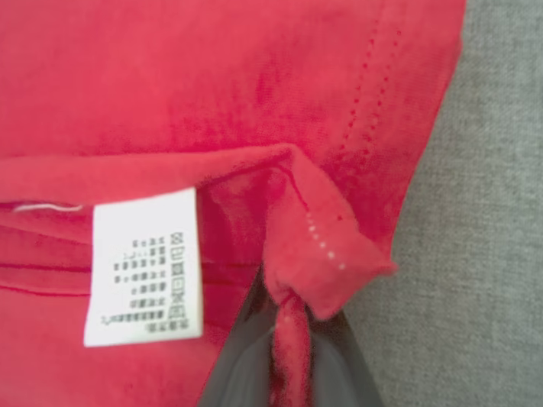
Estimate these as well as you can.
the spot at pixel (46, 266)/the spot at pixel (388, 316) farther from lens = The spot at pixel (46, 266)
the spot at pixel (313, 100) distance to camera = 8 cm
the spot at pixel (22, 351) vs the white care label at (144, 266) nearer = The white care label at (144, 266)
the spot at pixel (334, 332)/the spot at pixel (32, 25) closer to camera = The spot at pixel (334, 332)
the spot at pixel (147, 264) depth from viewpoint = 8 cm
